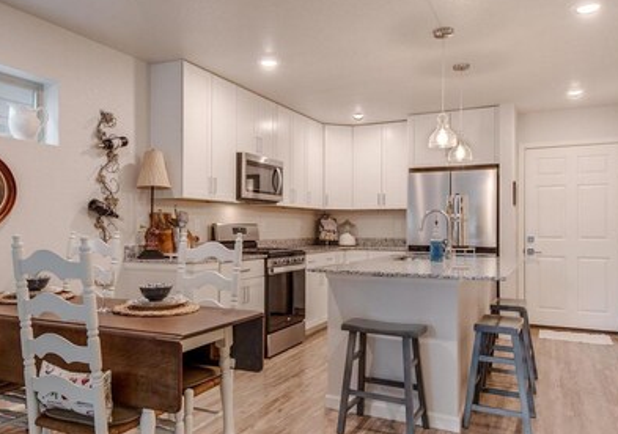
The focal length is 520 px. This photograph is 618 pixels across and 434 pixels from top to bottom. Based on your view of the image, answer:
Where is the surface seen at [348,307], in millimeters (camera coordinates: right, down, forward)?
(248, 571, 3253)

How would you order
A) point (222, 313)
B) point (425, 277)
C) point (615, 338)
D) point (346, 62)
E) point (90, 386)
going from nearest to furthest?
point (90, 386) → point (222, 313) → point (425, 277) → point (346, 62) → point (615, 338)

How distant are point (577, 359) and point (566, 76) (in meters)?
2.43

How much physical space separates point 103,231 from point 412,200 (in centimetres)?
341

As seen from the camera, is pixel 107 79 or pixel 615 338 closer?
pixel 107 79

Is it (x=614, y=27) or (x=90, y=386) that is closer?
(x=90, y=386)

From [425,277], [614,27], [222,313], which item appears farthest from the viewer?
[614,27]

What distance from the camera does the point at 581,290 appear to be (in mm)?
5604

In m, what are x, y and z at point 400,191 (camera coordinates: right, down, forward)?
(1.08, -0.30, 6.19)

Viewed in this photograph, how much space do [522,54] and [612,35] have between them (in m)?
0.59

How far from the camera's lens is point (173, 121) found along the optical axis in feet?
13.6

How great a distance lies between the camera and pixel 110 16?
3317mm

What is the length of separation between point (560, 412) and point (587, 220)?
10.0ft

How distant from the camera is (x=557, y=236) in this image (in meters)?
5.73

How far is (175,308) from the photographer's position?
2286mm

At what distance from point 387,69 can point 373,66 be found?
15cm

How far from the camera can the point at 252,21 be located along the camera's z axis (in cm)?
340

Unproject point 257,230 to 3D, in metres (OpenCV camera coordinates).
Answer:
(-0.54, 0.15, 5.48)

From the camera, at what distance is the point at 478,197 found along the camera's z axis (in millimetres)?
5514

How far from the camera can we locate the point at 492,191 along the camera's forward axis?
5.45m

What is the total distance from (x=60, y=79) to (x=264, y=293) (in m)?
2.25

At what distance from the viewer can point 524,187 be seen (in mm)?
5906

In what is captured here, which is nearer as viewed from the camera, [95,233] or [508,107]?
[95,233]
